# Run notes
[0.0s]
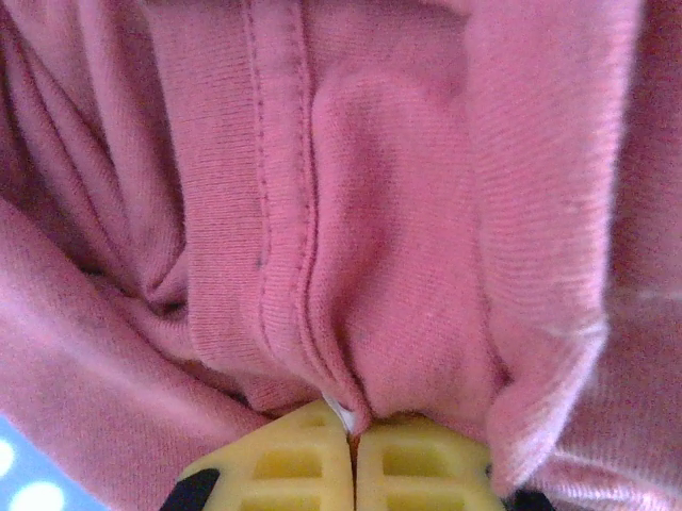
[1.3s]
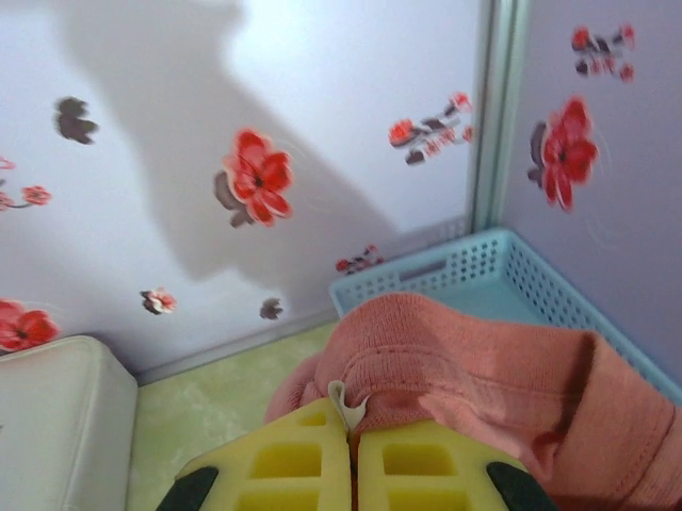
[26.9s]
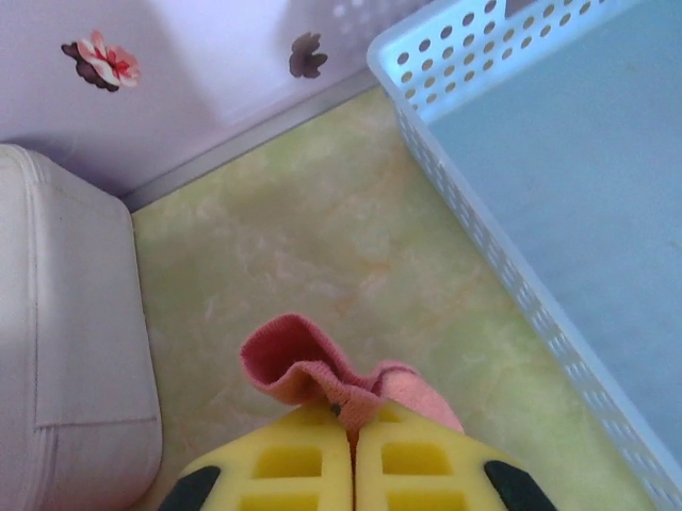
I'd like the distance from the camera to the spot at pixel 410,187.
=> 295 millimeters
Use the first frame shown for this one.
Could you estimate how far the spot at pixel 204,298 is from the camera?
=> 75 millimeters
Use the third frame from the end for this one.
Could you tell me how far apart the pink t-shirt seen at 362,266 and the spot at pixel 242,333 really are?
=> 25 millimeters
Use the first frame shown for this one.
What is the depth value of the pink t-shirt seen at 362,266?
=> 66 millimeters
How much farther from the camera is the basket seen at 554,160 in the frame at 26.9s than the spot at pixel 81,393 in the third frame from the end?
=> 177 millimeters
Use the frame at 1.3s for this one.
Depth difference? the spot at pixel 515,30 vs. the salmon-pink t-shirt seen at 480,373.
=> 307 millimeters
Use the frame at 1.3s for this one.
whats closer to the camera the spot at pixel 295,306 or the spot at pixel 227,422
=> the spot at pixel 227,422
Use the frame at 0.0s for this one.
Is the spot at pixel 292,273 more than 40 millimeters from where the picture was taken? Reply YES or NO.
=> YES
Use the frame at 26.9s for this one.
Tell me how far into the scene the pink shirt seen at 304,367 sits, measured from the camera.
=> 73 millimeters
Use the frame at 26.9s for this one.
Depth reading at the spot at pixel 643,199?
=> 250 millimeters
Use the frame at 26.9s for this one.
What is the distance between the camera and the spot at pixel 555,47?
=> 294 millimeters
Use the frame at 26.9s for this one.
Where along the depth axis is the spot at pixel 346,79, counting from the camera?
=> 349 millimeters
